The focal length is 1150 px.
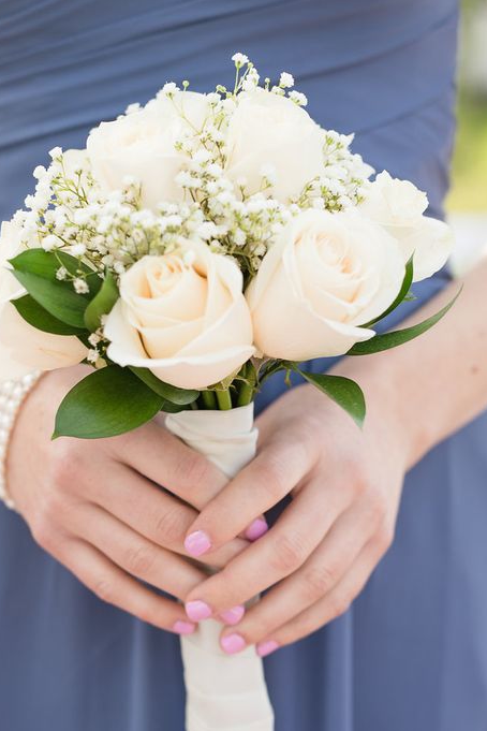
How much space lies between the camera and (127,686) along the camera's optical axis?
1.47m

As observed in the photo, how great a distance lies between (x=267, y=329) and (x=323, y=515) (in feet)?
0.96

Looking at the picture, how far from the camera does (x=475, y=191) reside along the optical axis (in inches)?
645

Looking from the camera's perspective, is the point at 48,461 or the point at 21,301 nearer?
the point at 21,301

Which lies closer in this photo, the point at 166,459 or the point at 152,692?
the point at 166,459

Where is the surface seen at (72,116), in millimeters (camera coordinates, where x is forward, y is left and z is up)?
(1510, 224, 325)

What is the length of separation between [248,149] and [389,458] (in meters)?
0.44

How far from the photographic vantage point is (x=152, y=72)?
1494 millimetres

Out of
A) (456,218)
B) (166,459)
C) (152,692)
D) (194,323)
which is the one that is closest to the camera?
(194,323)

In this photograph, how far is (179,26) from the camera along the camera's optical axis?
148 cm

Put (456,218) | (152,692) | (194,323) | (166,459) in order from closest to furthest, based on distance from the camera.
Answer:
(194,323)
(166,459)
(152,692)
(456,218)

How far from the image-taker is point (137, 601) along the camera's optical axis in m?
1.27

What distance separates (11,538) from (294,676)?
415 mm

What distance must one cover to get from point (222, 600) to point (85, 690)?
1.21 ft

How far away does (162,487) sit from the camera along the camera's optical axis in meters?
1.26

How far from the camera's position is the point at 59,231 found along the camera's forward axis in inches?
40.9

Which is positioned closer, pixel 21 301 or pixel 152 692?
pixel 21 301

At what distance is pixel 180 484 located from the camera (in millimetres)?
1201

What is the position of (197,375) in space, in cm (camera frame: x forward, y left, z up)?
(99, 4, -1)

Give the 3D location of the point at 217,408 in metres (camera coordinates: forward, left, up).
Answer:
(1.18, 0.03, -0.04)

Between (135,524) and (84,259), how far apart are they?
1.06 feet

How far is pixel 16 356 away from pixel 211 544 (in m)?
0.29

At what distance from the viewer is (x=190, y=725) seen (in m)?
1.34
